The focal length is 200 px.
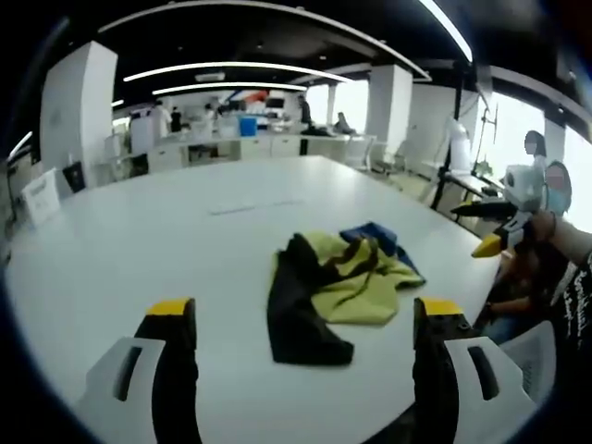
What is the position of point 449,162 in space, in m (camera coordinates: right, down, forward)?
(0.694, -0.267, 0.719)

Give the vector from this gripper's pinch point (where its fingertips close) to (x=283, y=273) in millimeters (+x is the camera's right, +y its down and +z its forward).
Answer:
(-31, 41, 194)

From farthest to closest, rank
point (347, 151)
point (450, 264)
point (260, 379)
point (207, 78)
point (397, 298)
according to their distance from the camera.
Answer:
point (207, 78) > point (347, 151) > point (450, 264) > point (397, 298) > point (260, 379)

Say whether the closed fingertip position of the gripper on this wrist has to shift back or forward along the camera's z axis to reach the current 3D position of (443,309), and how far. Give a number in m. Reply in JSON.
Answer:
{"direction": "back", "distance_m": 0.045}

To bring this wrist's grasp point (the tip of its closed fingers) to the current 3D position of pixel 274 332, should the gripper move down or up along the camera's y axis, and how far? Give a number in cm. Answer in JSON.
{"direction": "down", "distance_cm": 10.3}

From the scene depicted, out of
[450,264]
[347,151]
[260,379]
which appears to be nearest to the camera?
[260,379]

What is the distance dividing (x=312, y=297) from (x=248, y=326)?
0.109 m

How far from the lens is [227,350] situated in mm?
198

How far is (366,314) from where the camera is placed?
264mm

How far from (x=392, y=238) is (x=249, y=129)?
7.837ft

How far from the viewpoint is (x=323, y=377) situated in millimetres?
178

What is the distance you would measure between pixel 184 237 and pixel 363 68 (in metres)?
5.723

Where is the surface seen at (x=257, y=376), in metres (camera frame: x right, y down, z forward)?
(-0.054, 0.188, 0.172)

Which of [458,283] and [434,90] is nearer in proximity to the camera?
[458,283]

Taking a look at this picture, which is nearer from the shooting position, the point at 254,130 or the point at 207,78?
the point at 254,130

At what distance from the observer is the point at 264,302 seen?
27.6 cm

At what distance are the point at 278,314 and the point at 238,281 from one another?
101mm

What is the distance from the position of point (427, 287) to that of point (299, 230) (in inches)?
12.34

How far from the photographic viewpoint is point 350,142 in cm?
254.9

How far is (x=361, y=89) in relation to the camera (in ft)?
15.032

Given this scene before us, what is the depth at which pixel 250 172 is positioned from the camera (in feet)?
2.815

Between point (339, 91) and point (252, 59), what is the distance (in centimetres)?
286.5

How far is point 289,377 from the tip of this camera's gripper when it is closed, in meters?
0.149

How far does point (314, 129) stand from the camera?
107.02 inches

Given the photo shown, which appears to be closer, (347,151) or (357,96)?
(347,151)

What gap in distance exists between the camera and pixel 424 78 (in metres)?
3.309

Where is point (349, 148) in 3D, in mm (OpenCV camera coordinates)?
(641, -980, 2585)
